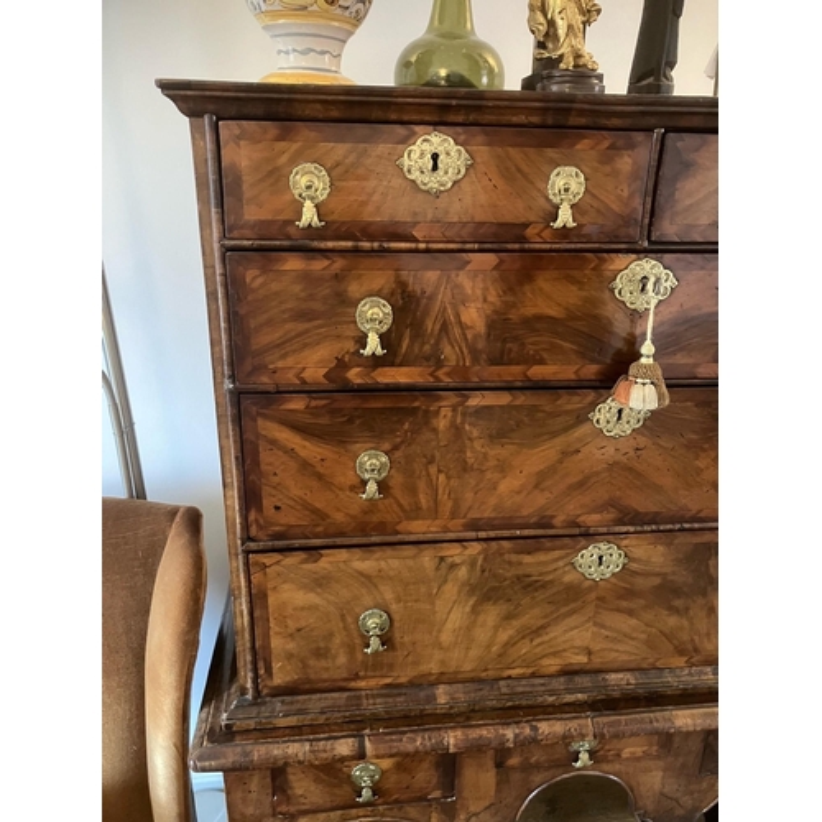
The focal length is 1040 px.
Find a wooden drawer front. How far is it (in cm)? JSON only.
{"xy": [461, 319], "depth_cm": 130.6}
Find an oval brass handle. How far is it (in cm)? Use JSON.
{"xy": [309, 191], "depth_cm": 123.2}
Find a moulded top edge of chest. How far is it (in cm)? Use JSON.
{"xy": [438, 104], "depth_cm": 121.8}
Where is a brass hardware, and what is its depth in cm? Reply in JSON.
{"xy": [434, 163], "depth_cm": 124.9}
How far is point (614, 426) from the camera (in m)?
1.363
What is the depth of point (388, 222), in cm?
126.2
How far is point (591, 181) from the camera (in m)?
1.277
